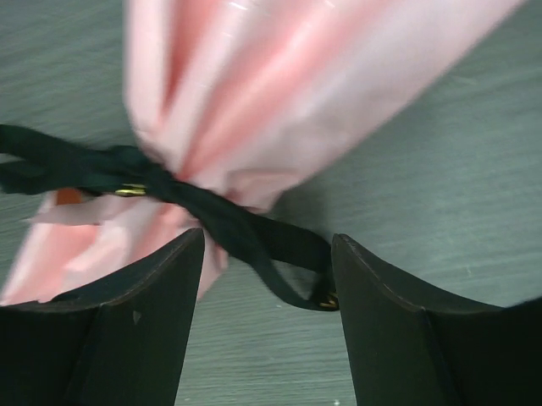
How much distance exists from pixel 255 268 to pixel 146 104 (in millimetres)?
107

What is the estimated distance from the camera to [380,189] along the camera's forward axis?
8.16 inches

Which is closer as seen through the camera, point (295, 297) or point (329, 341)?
point (295, 297)

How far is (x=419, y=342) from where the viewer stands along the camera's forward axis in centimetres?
6.2

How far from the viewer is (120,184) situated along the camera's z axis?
0.17 metres

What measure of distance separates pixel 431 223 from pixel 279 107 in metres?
0.12

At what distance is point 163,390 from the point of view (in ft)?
0.32

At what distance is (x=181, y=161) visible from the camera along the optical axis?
0.578 feet

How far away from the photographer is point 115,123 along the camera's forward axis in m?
0.24

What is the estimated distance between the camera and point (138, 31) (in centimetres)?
15.9

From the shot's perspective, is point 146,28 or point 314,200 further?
point 314,200

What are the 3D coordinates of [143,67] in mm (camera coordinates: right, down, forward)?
(-64, -68, 165)

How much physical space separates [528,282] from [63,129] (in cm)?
33.1

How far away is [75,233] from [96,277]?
0.04 metres

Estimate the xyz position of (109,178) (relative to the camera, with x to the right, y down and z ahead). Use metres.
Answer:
(-0.085, -0.013, 0.172)

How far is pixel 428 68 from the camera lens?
0.538 feet

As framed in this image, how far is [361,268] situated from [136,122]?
5.52 inches

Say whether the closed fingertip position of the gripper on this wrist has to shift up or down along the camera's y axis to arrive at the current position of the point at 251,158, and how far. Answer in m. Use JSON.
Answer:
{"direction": "up", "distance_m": 0.040}

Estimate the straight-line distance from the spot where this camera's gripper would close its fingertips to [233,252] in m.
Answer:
0.04

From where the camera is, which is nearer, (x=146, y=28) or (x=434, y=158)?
(x=146, y=28)

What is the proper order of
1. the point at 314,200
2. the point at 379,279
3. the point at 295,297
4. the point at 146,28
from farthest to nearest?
the point at 314,200 → the point at 295,297 → the point at 146,28 → the point at 379,279

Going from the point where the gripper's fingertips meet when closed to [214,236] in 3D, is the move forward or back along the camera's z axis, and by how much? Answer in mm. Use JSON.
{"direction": "forward", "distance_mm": 32}

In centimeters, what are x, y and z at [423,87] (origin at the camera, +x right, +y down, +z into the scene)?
(7.8, -5.9, 17.0)

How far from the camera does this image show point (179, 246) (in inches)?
4.80

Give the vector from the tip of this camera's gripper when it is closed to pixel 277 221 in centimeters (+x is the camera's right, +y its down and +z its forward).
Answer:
(0.6, -0.6, 7.1)

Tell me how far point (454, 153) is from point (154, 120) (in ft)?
0.57

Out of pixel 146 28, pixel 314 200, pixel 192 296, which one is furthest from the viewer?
pixel 314 200
